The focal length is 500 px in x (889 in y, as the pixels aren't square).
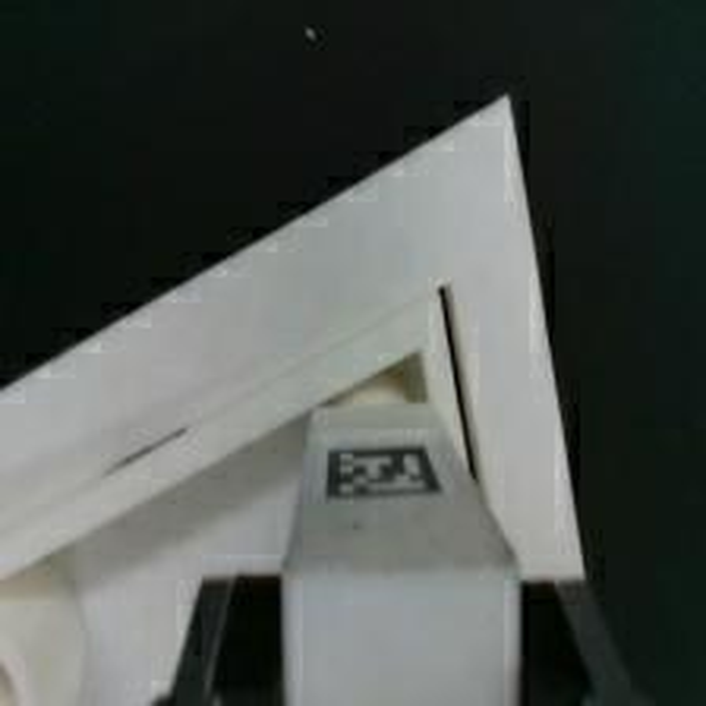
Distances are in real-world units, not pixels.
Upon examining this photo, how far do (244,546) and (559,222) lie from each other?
4.42 inches

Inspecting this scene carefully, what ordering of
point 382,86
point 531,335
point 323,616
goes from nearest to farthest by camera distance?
point 323,616 → point 531,335 → point 382,86

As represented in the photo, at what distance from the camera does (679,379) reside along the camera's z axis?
6.00 inches

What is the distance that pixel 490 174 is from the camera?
4.82 inches

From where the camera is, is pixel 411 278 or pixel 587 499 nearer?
pixel 411 278

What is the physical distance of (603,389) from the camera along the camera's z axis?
15.4 centimetres

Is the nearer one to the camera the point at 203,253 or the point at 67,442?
the point at 67,442

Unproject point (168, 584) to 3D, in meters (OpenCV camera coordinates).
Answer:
(-0.060, 0.042, 0.157)

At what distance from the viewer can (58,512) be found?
134mm

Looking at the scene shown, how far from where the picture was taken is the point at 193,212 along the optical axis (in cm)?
15.6

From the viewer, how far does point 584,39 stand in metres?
0.146

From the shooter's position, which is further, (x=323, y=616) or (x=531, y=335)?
(x=531, y=335)

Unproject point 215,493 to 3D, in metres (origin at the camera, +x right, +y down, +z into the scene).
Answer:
(-0.045, 0.026, 0.156)

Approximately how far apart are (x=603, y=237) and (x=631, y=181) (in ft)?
0.040

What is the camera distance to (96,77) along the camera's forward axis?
0.503ft

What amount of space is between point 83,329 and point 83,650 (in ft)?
0.185

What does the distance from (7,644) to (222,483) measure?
60 mm

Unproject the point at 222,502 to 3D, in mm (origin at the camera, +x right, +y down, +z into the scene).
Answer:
(-43, 27, 156)

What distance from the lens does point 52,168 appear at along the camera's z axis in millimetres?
156

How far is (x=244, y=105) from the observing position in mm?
152

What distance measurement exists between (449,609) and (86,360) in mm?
109

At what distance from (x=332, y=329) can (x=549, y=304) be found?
0.230 ft

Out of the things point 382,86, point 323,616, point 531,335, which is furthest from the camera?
point 382,86
